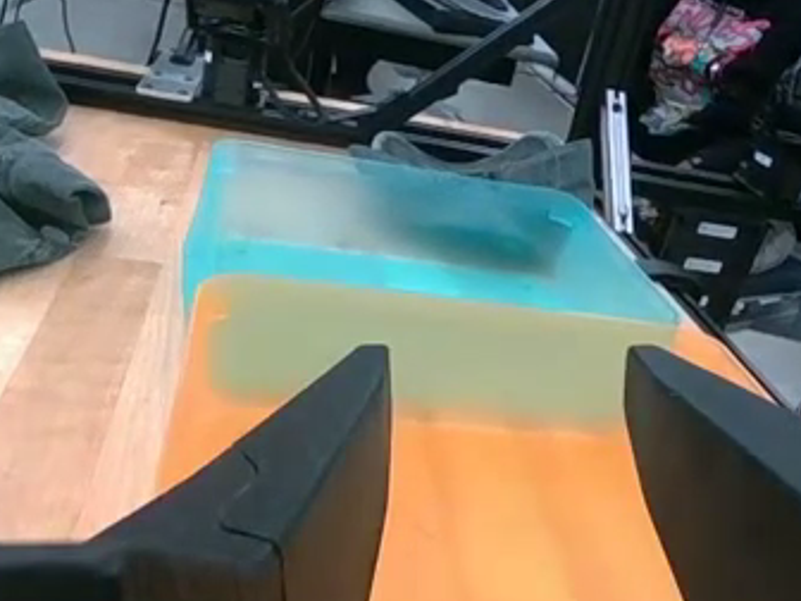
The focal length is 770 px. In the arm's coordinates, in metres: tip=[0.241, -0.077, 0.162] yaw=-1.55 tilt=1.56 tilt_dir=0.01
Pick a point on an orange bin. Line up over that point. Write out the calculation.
Orange bin: at (446, 516)
Where the gripper would land: below the picture
Offset right in the picture ~ 0.040 m
Offset up in the picture ~ 0.174 m
Picture right, in the arm's axes = (cos(yaw), sin(yaw)) = (cos(-1.55), sin(-1.55)) = (0.021, -1.000)
Picture up, in the arm's axes = (-sin(yaw), cos(yaw)) = (1.000, 0.021)
Move = offset right * picture right + offset up * picture up = 0.040 * (0.021, -1.000) + 0.174 * (1.000, 0.021) = (0.175, -0.036) m
New position = tip + move = (0.241, -0.077) + (0.175, -0.036) = (0.416, -0.113) m
Length of the move = sqrt(0.175**2 + (-0.036)**2) = 0.179 m
Lined up before moving (within 0.02 m)? 0.179 >= 0.02, so no
